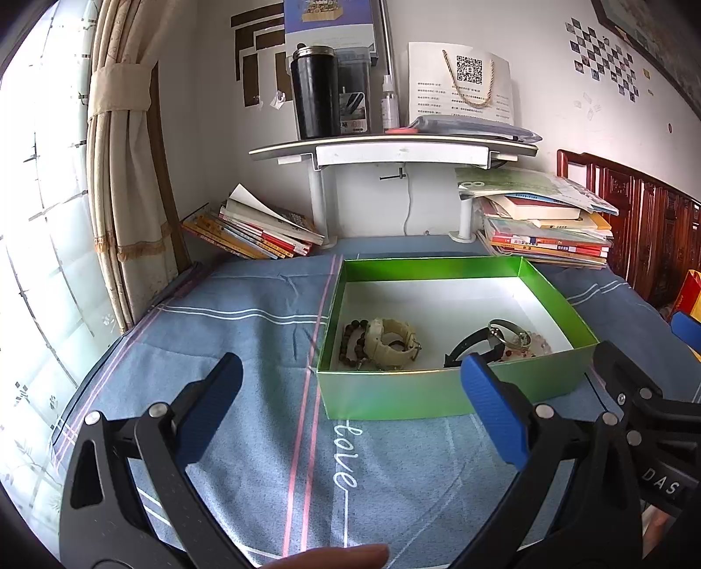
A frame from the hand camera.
estimated depth of the black flask seen at (316, 92) (centimeters) = 33.1
the green box seen at (386, 396) depth value (centimeters) = 20.7
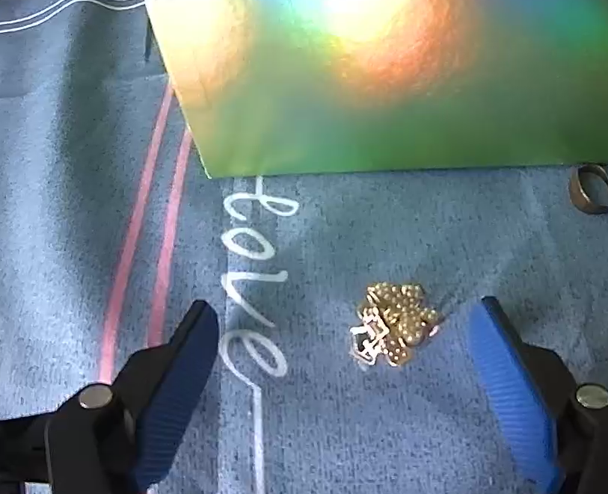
estimated depth of the shiny green box seen at (461, 72) (centimeters) = 11.5
the spot at pixel (111, 356) depth value (centimeters) = 13.0
